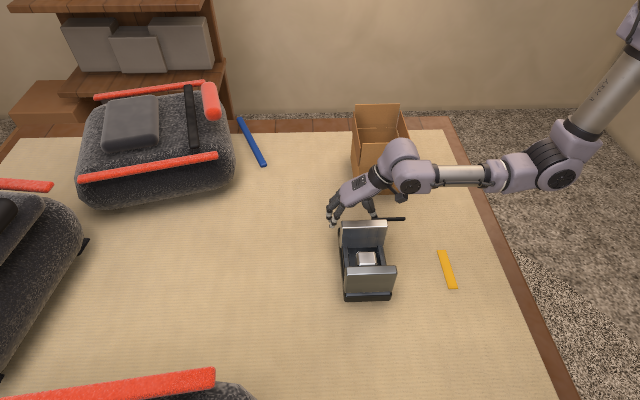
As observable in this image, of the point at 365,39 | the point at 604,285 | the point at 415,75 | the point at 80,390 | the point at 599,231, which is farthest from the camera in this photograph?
the point at 415,75

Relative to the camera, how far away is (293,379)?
0.805m

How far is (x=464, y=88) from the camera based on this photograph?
2.652 metres

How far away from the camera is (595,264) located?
1.886 meters

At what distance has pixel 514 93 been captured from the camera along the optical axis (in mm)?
2701

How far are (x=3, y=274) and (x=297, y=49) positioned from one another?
2.024 meters

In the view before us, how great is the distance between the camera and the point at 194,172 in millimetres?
1072

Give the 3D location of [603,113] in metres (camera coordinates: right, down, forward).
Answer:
(0.520, -0.159, 0.684)

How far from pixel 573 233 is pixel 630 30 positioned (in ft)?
5.614

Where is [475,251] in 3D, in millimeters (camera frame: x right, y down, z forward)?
(431, 143, 1033)

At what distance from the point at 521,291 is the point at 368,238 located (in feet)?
1.361

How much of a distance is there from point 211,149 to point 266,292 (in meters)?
0.449

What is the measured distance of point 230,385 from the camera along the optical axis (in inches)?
25.07

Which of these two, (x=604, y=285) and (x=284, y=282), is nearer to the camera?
(x=284, y=282)

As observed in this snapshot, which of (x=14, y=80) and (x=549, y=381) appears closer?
(x=549, y=381)

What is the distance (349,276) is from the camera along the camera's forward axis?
0.853 m

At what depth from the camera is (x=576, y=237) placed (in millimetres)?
1999

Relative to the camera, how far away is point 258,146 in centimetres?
132.8

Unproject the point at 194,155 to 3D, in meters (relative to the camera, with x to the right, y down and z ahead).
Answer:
(-0.352, -0.125, 1.046)

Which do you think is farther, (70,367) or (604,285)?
(604,285)

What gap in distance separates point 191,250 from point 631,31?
1039mm

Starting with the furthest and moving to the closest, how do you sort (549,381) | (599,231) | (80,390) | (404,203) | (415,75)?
(415,75)
(599,231)
(404,203)
(549,381)
(80,390)

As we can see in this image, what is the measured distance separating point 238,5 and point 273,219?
5.375 ft
